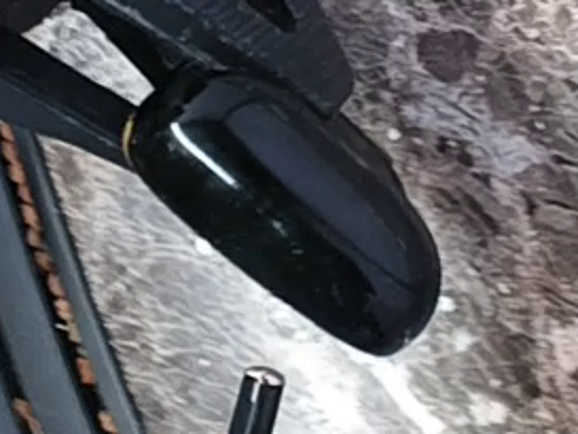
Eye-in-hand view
Along the camera's viewing axis, the point at (471, 331) is 18.7 cm out.
The point at (233, 202) sits 9.4 cm from the camera.
The point at (399, 56) is at a depth of 19.6 cm.
A straight line from the point at (464, 92) to the point at (233, 202) would be 11.5 cm long.
Depth comparison of the point at (303, 229) and the point at (426, 109): the farther is the point at (426, 109).
The camera depth at the point at (136, 231) is 21.9 cm.
The distance between the lens and the point at (464, 92) is 19.0 cm.
